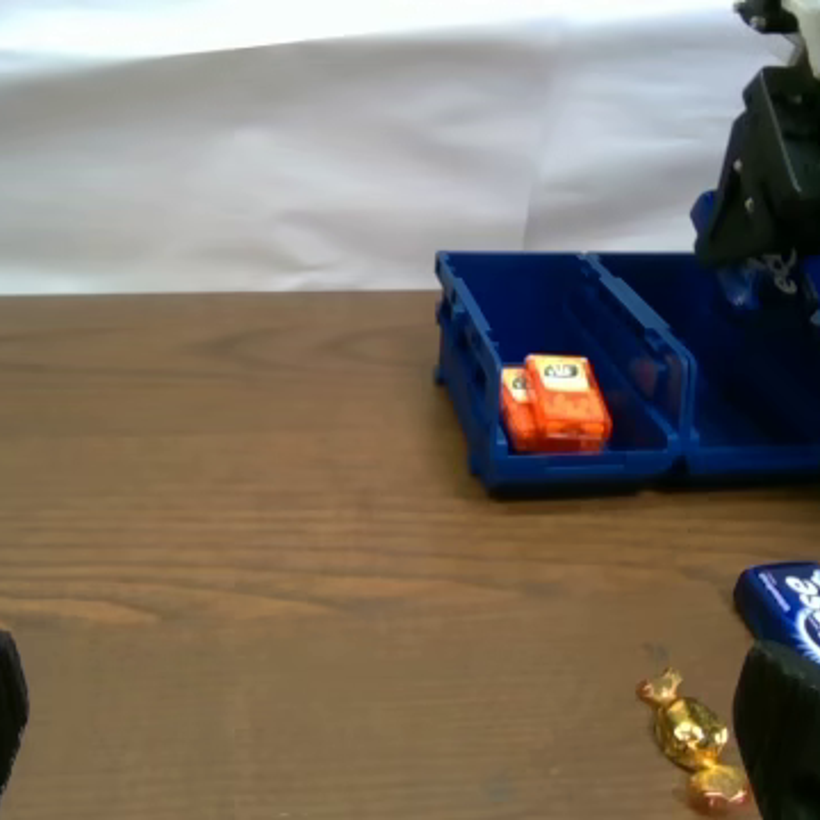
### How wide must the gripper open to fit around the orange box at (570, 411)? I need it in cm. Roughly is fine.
Roughly 4 cm.

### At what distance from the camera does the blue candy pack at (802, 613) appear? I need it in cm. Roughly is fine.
Roughly 30 cm.

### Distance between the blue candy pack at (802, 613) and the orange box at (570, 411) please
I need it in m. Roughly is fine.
Roughly 0.14 m.

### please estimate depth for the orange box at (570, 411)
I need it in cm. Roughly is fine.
Roughly 38 cm.

